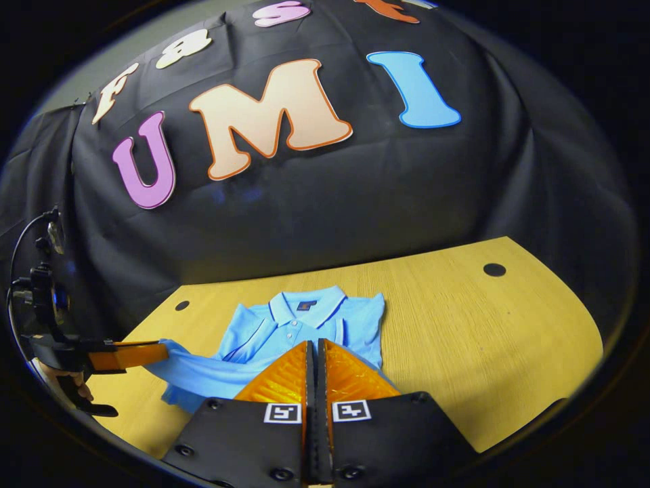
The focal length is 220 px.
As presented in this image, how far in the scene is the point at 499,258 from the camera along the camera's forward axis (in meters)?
0.395

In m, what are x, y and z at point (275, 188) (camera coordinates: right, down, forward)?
(-0.111, -0.143, 0.470)

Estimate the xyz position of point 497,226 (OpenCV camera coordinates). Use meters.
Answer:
(0.529, -0.064, 0.503)

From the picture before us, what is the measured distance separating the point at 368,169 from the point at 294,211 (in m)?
0.202

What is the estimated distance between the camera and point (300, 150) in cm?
43.1

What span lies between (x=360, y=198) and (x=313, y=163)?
140 millimetres

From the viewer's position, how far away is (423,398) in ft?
0.188

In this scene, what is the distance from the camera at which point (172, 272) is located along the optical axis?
564 mm

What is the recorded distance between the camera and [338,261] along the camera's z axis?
55.4 centimetres

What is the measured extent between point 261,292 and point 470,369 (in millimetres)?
488

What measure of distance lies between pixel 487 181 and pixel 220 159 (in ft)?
2.269

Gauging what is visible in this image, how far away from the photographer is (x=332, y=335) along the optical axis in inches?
13.21

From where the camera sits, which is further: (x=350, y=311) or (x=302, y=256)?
(x=302, y=256)

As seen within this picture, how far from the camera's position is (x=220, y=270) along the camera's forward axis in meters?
0.571

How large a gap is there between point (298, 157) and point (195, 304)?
0.516 meters

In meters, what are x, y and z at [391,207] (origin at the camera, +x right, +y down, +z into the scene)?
(0.155, -0.098, 0.484)

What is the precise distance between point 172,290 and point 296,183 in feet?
1.886

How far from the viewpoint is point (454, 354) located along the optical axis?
0.232 meters

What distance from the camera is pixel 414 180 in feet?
1.483

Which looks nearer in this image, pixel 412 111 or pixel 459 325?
pixel 459 325

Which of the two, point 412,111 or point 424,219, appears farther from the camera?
point 424,219
